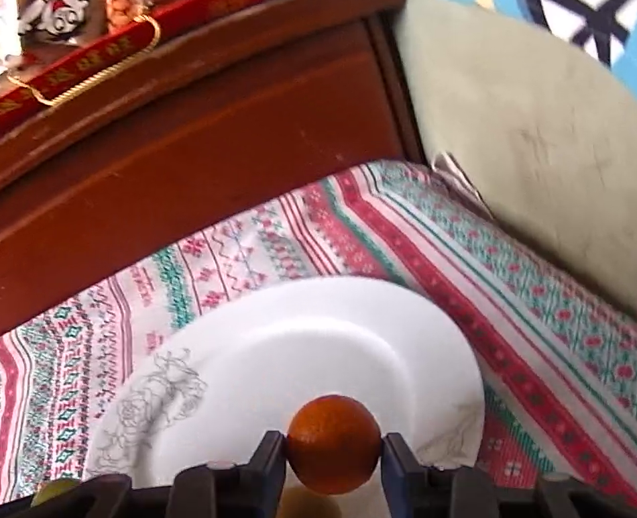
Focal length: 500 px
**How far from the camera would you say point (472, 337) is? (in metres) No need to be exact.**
Approximately 0.23 m.

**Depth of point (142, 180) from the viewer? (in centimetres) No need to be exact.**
It's 35 cm away.

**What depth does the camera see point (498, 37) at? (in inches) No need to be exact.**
Close to 10 in.

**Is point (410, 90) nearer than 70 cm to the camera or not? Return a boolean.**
true

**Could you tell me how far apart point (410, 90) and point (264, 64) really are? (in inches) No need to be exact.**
Straight line: 5 in.

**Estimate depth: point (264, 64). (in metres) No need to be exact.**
0.34 m.

